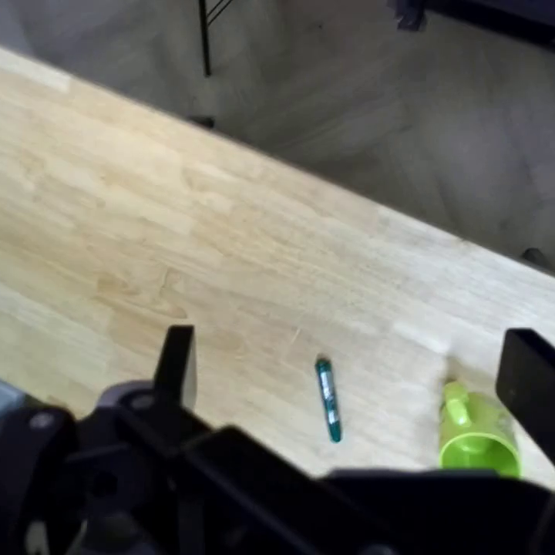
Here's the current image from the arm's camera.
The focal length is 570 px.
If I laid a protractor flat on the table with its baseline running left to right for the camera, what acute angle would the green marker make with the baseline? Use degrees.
78
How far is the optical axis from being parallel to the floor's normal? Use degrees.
23
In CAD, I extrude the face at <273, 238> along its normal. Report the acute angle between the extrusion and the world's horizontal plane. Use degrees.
90
